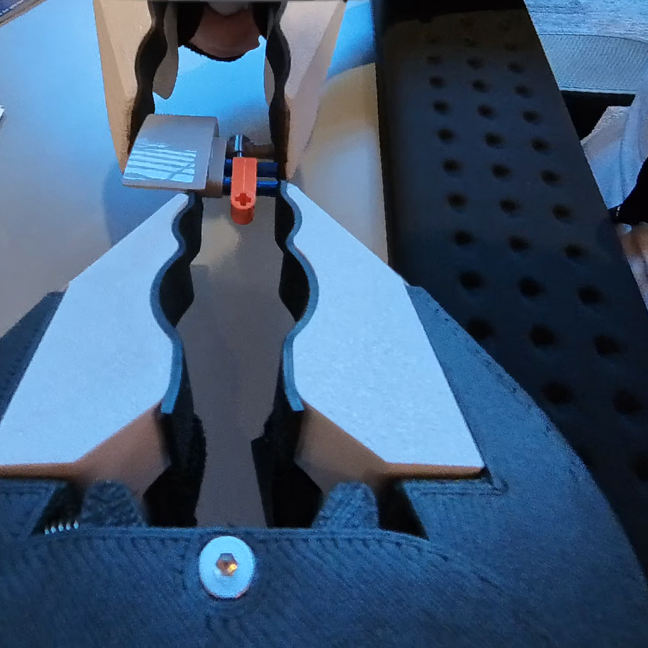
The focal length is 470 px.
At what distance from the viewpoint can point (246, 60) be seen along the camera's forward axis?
282mm

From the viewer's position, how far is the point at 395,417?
76mm

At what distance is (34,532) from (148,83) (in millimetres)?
136

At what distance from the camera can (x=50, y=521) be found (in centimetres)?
6.0

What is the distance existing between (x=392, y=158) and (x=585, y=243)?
0.302ft

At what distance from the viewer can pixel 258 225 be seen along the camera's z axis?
0.231m

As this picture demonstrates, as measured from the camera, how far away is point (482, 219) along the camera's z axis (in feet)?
0.735

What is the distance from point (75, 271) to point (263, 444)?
0.381 ft

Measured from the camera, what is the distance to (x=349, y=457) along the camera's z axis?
0.072 m

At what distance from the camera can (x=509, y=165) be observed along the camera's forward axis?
240 millimetres

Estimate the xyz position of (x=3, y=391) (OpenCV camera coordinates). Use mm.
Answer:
(-50, 10, 69)

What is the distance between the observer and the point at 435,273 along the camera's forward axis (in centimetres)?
21.0

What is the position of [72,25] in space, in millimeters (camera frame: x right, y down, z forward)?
(-176, -210, 276)

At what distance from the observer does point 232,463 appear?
0.187m

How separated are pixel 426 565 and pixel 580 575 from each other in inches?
0.73

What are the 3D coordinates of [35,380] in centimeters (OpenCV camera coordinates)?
(-4.6, 0.9, 7.1)
